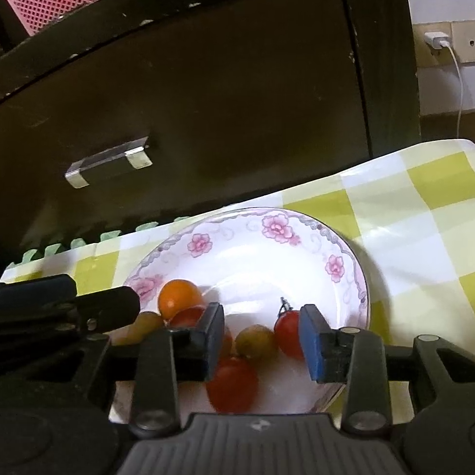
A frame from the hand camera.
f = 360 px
(1) How wide is the brown-green fruit, for grasping purposes? Answer in millimetres. Digits only.
Solution: 25
(2) At what distance from the camera does the white charger appear? Answer in millimetres. Digits only.
Solution: 532
(3) Can you tell me whether the brown-green fruit or the dark cabinet is closer to the camera?
Solution: brown-green fruit
